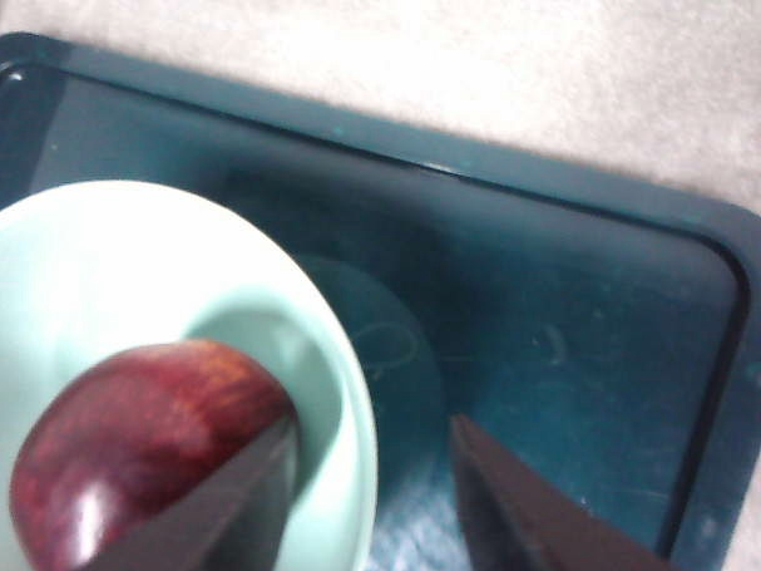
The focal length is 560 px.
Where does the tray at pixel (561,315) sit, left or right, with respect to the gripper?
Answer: Right
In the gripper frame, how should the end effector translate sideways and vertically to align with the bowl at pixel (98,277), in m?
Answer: 0.071 m to the left, 0.024 m up
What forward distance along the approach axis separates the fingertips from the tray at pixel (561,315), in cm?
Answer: Roughly 3.6 cm
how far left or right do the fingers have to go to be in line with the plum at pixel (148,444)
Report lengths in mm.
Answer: 45 mm to the left
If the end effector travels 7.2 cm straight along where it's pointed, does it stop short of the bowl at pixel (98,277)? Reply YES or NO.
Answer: NO
